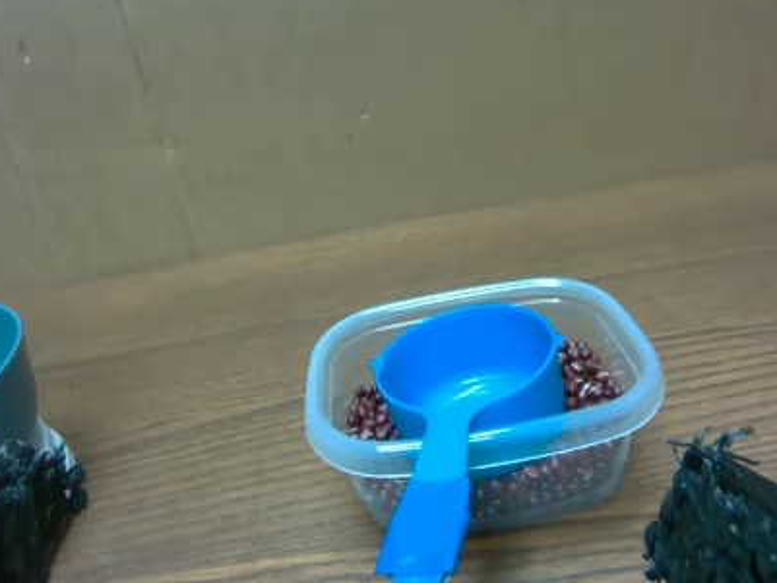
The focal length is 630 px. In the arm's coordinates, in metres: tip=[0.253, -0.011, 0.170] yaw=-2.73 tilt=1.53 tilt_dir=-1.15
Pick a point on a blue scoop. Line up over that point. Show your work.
Blue scoop: at (467, 374)
Where the gripper would land: below the image
Offset right in the image ≈ 0.025 m
Offset up in the image ≈ 0.201 m
Image right, in the arm's axes = (cos(yaw), sin(yaw)) = (cos(-2.73), sin(-2.73)) = (-0.916, -0.400)
Image up, in the arm's axes = (-sin(yaw), cos(yaw)) = (0.400, -0.916)
Move = offset right × image right + offset up × image up = 0.025 × (-0.916, -0.400) + 0.201 × (0.400, -0.916) = (0.058, -0.194) m
Target = tip + move = (0.253, -0.011) + (0.058, -0.194) = (0.311, -0.205) m
Distance to move = √(0.058² + (-0.194)²) = 0.202 m
Lined up already (within 0.02 m)? 0.202 ≥ 0.02, so no
